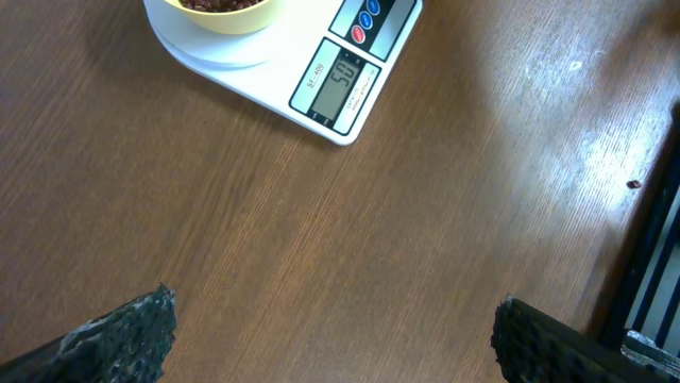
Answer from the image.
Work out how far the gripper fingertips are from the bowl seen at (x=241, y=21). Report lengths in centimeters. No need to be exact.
22 centimeters from the fingertips.
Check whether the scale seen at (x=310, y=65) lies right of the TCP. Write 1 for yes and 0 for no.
0
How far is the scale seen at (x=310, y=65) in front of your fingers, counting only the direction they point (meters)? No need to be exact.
Close to 0.23 meters.
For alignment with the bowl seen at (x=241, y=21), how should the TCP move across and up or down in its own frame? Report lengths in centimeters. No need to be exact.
It's 7 centimeters to the left and 7 centimeters up.
